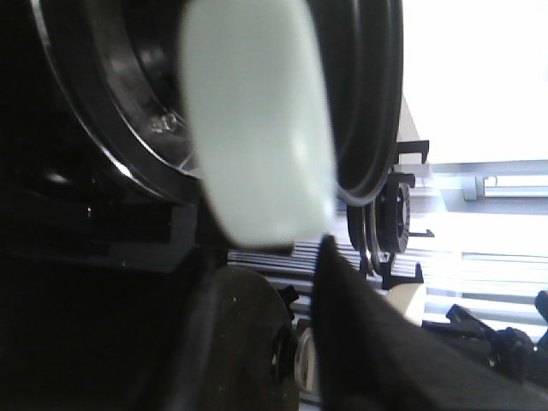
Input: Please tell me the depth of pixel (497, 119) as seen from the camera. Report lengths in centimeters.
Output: Its depth is about 87.3 cm.
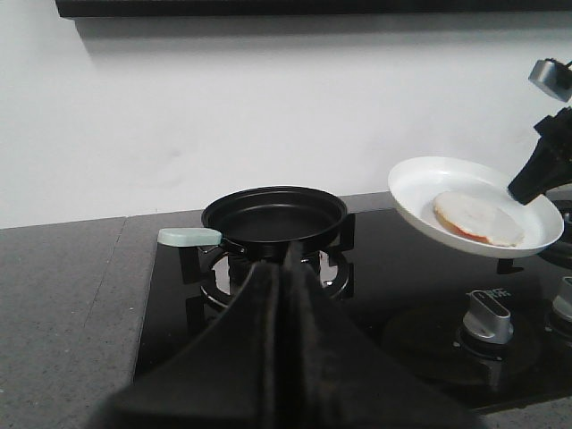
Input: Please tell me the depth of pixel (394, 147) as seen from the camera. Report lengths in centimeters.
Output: Its depth is about 81.0 cm.
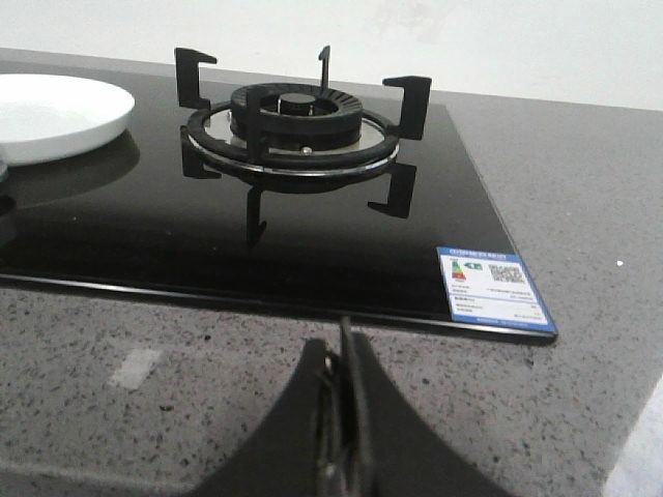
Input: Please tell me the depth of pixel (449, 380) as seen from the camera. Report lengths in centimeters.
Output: Its depth is about 20.7 cm.
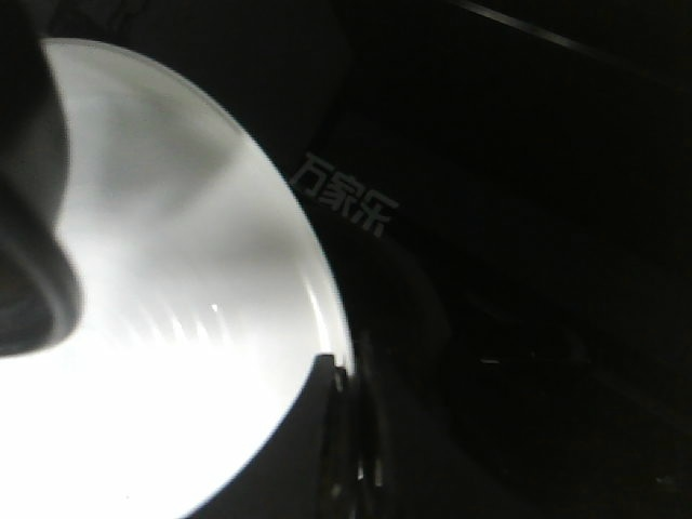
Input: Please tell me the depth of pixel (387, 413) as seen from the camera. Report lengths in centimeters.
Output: Its depth is about 8.5 cm.
